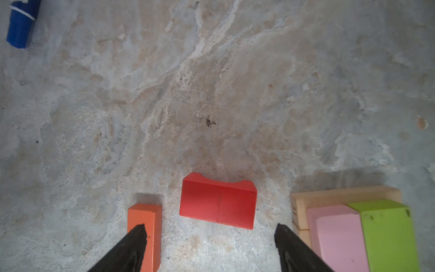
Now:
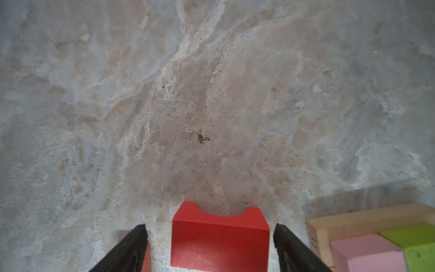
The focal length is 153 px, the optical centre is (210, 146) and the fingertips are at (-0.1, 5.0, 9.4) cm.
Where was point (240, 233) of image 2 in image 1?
[234, 194]
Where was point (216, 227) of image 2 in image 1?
[216, 188]
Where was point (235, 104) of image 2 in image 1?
[238, 96]
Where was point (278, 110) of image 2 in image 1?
[273, 102]
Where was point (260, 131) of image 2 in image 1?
[257, 119]
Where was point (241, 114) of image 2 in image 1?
[242, 104]
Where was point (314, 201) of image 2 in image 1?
[298, 179]
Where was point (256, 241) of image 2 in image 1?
[246, 200]
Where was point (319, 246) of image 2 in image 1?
[297, 212]
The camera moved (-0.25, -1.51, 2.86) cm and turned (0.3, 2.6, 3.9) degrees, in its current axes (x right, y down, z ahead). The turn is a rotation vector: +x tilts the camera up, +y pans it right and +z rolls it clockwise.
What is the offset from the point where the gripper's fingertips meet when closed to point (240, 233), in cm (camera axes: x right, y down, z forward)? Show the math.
Same point in image 1: (234, 194)
Lens distortion: small
Corrected for the turn = (234, 194) rotated by (-0.3, -2.6, -3.9) degrees = (230, 193)
Shift in y = 193 - 233 = -40 px
Pixels from centre = 193 - 146 = 47 px
Depth = (focal length * move down - pixels from centre * move ahead) / shift = (153 * (-1.51) - 47 * 2.86) / (-40) = (-231.03 - 134.42) / (-40) = -365.45 / (-40) = 9.1 cm
Right of the camera ~ 1.8 cm
Down from the camera ~ 4.8 cm
From the fingertips = (right, down, depth) - fingertips = (1.8, 4.8, 9.1) - (-0.1, 5.0, 9.4) = (1.9, -0.2, -0.3) cm
Between the fingers? yes
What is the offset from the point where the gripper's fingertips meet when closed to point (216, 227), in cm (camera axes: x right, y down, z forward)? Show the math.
Same point in image 1: (216, 188)
Lens distortion: small
Corrected for the turn = (216, 188) rotated by (-0.3, -2.6, -3.9) degrees = (212, 189)
Shift in y = 189 - 227 = -38 px
Pixels from centre = 189 - 146 = 43 px
Depth = (focal length * move down - pixels from centre * move ahead) / shift = (153 * (-1.51) - 43 * 2.86) / (-38) = (-231.03 - 122.98) / (-38) = -354.01 / (-38) = 9.3 cm
Right of the camera ~ 0.4 cm
Down from the camera ~ 4.6 cm
From the fingertips = (right, down, depth) - fingertips = (0.4, 4.6, 9.3) - (-0.1, 5.0, 9.4) = (0.5, -0.4, -0.1) cm
Between the fingers? yes
